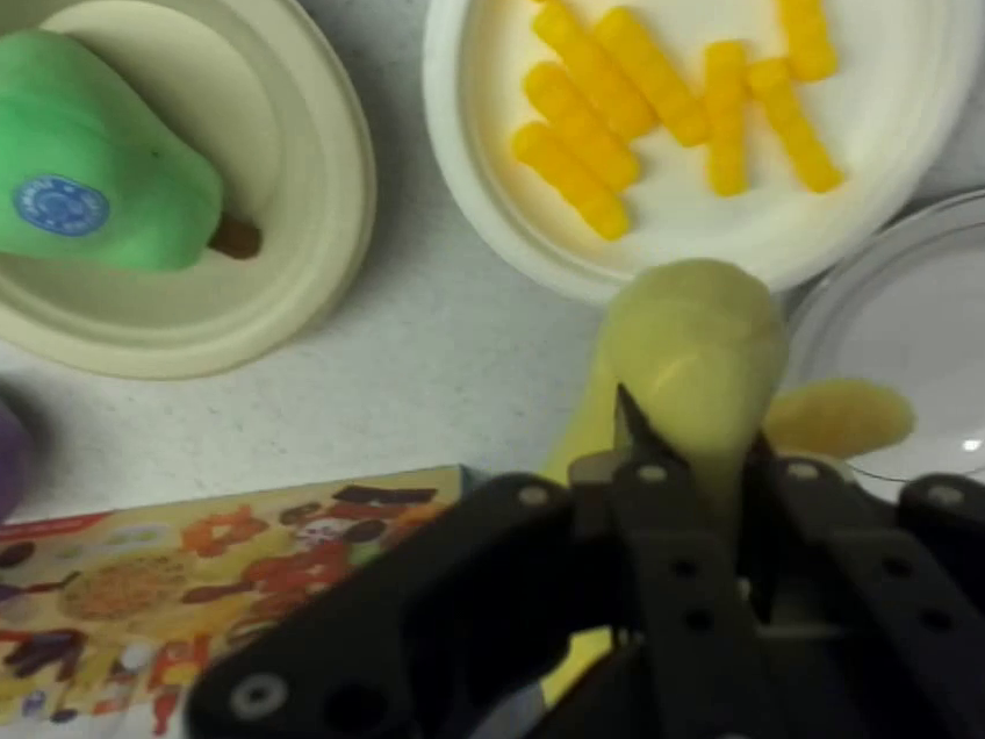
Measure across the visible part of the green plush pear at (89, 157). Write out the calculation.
Real size ≈ 6.0 cm
Edges: (35, 258), (129, 85)
Size in pixels = sqrt((129 - 35)^2 + (258 - 85)^2) = 197 px
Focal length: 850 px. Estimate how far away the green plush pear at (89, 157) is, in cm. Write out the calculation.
Distance from the camera = focal length * real size / size in pixels = 850 * 6.0 / 197 = 25.9 cm
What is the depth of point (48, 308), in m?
0.302
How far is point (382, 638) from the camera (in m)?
0.093
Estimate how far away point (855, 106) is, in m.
0.290
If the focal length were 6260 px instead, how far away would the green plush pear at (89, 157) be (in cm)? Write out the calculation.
Distance from the camera = focal length * real size / size in pixels = 6260 * 6.0 / 197 = 190.7 cm
